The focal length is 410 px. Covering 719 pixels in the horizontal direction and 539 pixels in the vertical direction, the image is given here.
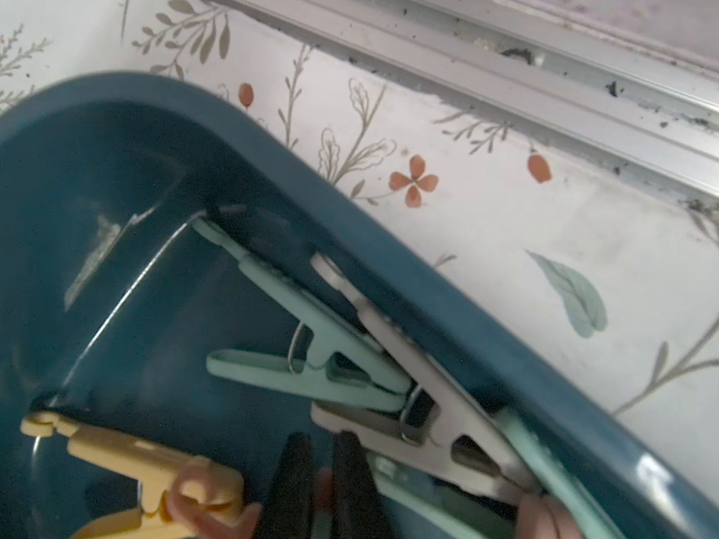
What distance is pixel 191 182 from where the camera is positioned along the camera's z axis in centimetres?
11.7

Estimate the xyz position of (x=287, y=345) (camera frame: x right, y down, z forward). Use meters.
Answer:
(-0.023, 0.021, 0.126)

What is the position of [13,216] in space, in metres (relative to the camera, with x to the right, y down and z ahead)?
(-0.080, -0.011, 0.087)

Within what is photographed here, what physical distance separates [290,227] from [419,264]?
6.9cm

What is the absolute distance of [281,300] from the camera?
0.383 ft

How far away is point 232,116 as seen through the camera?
0.214 feet

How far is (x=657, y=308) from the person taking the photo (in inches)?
4.66

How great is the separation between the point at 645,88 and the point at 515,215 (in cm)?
9.7

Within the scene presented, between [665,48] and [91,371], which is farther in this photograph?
[665,48]

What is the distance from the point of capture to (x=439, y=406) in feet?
0.366

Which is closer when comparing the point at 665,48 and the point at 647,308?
the point at 647,308

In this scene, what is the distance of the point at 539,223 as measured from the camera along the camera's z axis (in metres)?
0.122

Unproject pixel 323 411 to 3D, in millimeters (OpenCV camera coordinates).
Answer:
(-11, 36, 117)

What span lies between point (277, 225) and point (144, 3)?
0.099m

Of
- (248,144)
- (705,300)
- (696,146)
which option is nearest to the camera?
(248,144)

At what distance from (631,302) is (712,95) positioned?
0.100 meters

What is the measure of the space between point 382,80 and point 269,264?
0.216 ft

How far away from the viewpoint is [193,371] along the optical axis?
0.431 ft

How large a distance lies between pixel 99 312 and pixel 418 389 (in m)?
0.105

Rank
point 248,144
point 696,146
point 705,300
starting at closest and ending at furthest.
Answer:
point 248,144 < point 705,300 < point 696,146

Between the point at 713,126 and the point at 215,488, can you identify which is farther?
the point at 713,126

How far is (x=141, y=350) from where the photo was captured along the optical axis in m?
0.133

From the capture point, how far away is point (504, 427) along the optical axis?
0.360 ft
